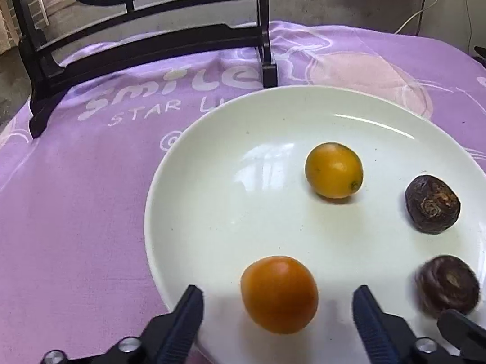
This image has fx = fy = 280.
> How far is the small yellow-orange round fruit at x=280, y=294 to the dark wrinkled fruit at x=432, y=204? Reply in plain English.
Looks like 12.2 cm.
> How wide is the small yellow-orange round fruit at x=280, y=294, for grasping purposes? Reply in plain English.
3.4 cm, roughly.
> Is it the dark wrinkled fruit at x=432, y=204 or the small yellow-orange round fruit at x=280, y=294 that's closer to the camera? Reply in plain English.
Pretty sure it's the small yellow-orange round fruit.
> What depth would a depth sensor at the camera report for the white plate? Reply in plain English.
18.9 cm.
